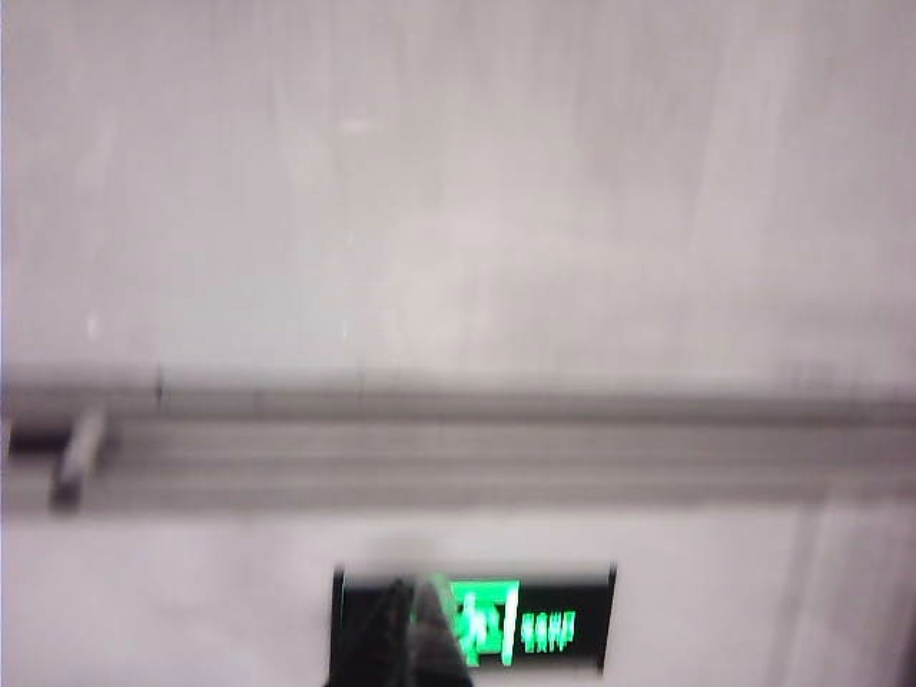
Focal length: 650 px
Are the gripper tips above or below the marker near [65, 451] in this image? The gripper tips appear below the marker near [65, 451] in the image.
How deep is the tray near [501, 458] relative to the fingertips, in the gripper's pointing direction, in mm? 279 mm ahead.
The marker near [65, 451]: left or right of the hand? Left for the marker near [65, 451].
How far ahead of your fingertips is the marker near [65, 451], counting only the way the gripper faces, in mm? Approximately 249 mm.
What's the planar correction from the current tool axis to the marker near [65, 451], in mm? You'd move 250 mm to the left and 194 mm down.
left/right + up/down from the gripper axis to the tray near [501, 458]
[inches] In the gripper's frame, pointing the fingers straight at the tray near [501, 458] calls for a shift of 1.1 in to the right and 8.8 in down.
